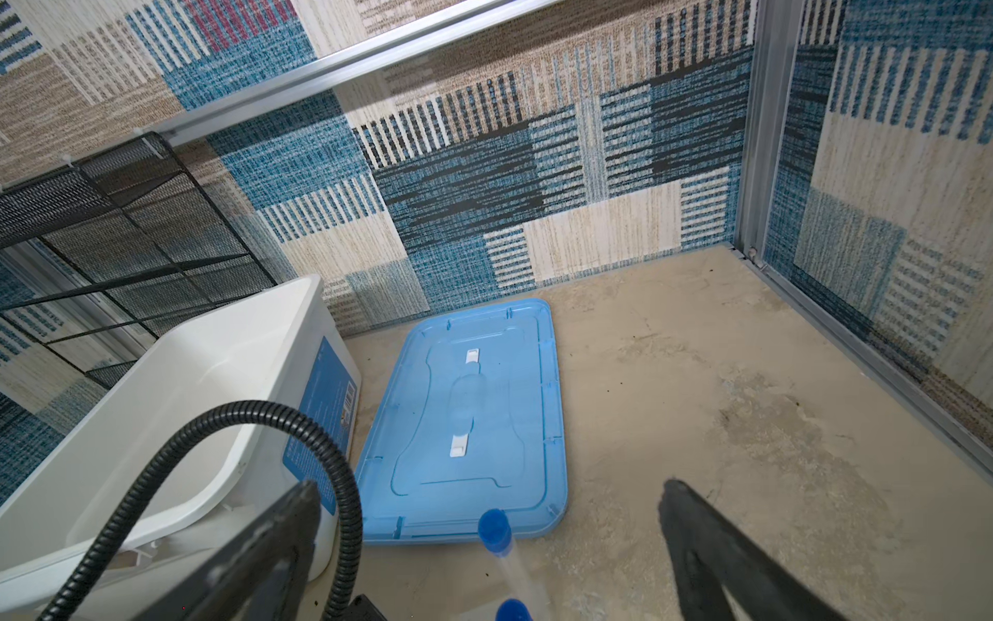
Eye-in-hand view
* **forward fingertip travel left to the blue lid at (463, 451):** 227 millimeters
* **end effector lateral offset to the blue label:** 199 millimeters to the left
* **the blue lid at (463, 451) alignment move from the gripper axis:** 28 millimeters to the left, then 232 millimeters down
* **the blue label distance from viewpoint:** 438 millimeters
